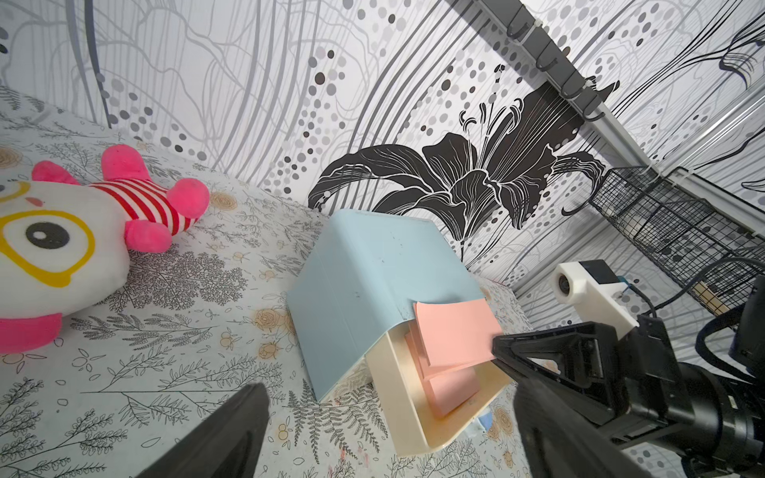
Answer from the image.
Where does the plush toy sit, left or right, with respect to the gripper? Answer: left
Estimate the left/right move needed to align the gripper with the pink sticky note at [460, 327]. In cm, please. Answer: 6.4 to the right
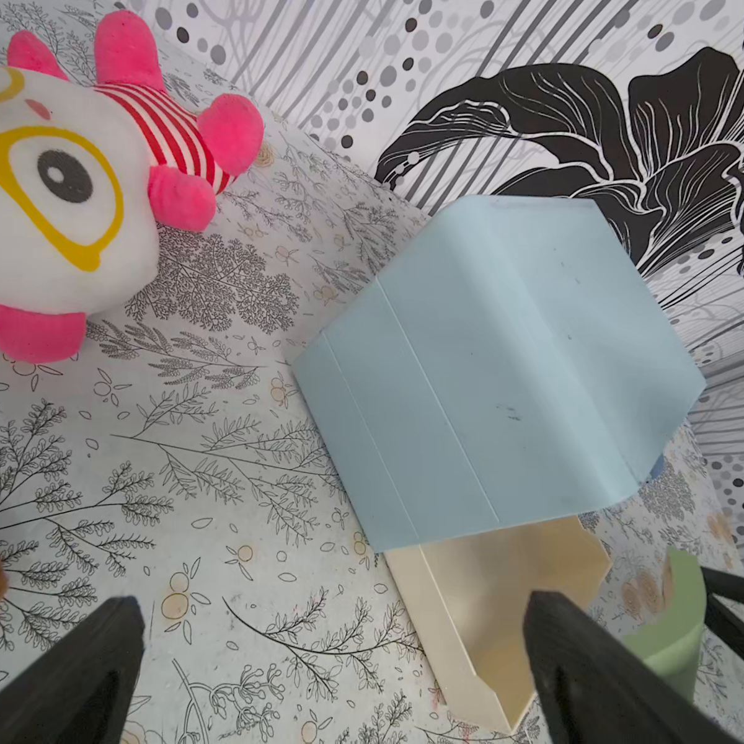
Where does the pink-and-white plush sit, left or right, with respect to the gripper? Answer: left
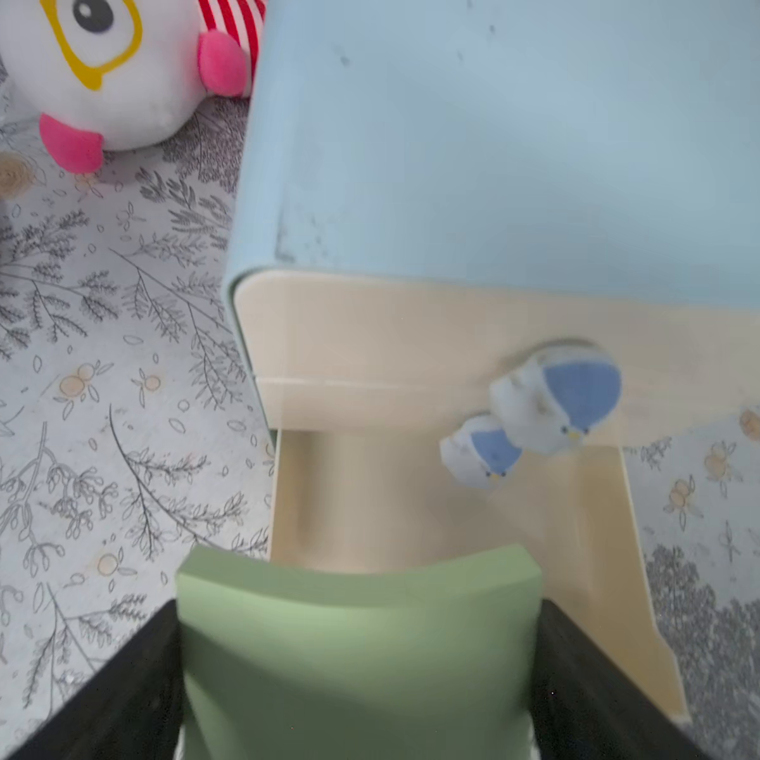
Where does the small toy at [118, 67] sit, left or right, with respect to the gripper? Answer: left
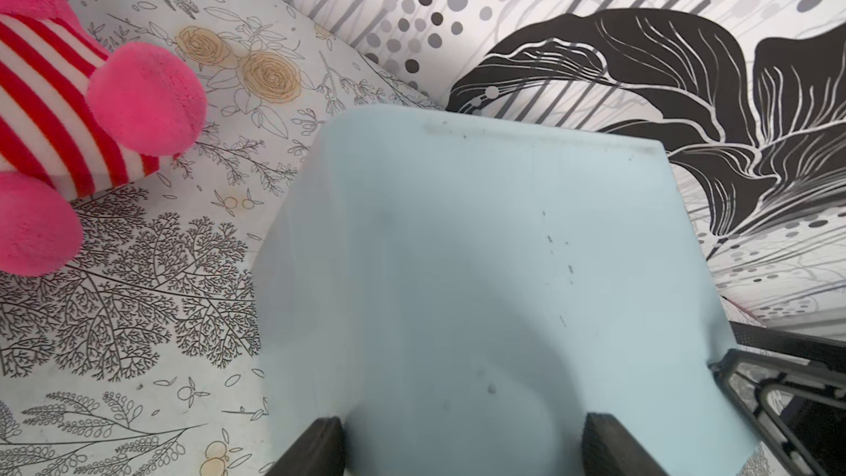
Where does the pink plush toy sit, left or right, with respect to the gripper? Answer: left
